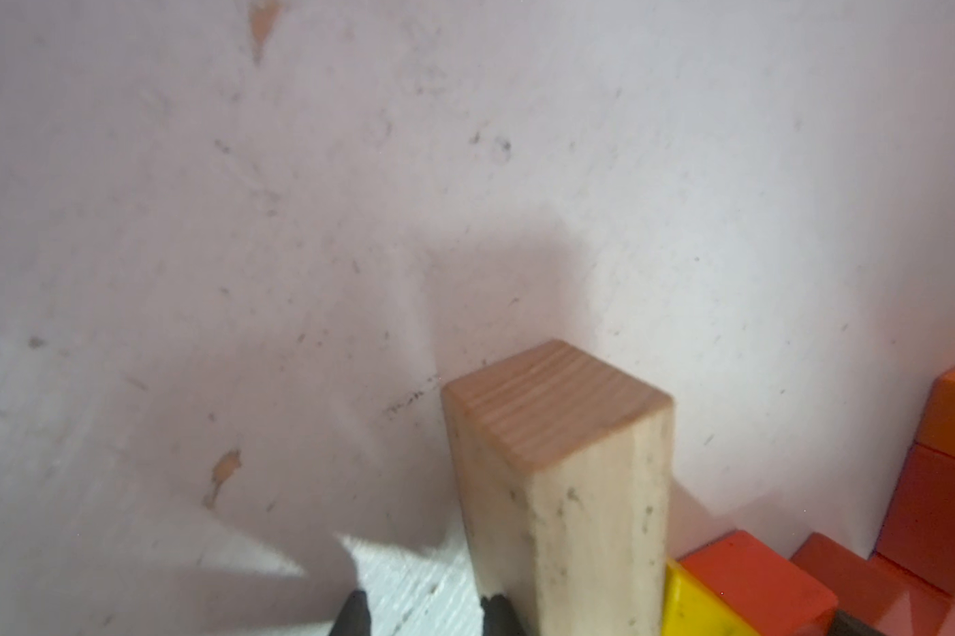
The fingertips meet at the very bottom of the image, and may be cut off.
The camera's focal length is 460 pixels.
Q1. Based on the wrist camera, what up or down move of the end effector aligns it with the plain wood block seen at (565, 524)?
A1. 35 mm up

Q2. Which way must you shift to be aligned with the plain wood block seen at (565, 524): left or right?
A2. right

